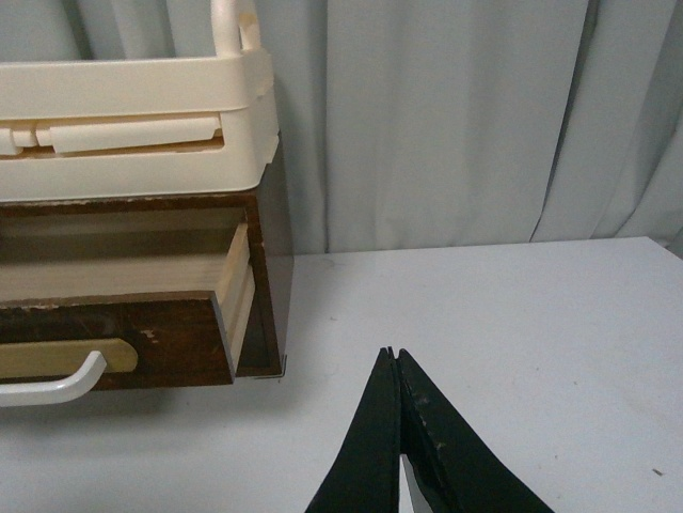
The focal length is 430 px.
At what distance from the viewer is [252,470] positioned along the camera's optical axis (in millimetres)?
380

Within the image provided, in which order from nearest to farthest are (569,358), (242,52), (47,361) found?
(47,361) < (242,52) < (569,358)

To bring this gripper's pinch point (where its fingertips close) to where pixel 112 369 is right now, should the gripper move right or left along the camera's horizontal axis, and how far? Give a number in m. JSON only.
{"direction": "left", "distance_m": 0.158}

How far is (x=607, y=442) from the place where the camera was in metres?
0.394

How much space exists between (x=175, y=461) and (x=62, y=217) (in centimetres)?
24.2

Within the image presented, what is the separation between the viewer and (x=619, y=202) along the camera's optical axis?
0.679 meters

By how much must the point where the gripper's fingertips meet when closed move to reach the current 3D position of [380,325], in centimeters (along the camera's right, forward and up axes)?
(4.2, 45.2, -6.0)

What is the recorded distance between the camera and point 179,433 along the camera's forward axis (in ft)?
1.361

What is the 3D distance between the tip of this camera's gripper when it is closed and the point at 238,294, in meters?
0.251

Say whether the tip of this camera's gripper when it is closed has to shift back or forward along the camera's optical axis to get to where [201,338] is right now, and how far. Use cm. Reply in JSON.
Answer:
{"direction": "forward", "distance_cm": 17.6}

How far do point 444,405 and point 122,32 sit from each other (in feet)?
1.966

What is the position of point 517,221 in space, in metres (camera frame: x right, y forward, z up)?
(0.283, 0.686, 0.065)

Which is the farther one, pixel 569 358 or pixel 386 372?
pixel 569 358

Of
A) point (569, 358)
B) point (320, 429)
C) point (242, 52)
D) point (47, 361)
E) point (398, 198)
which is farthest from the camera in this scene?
point (398, 198)

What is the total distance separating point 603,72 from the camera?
1.798 feet

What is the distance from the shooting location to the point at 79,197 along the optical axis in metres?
0.352

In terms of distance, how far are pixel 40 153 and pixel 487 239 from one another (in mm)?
612

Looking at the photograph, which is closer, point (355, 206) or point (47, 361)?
point (47, 361)

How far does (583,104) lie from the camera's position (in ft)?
1.878

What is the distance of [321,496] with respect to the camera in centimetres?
6.1

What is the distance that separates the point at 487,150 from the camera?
2.008ft

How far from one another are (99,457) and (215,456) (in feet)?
0.359

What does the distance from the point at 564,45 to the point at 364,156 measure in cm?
28.7

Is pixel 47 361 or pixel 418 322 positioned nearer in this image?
pixel 47 361

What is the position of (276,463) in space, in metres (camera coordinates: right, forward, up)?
(-0.059, 0.385, -0.183)

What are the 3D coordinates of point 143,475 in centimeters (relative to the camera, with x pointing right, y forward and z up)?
(-17.8, 37.8, -19.2)

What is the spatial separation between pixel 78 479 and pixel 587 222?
0.758m
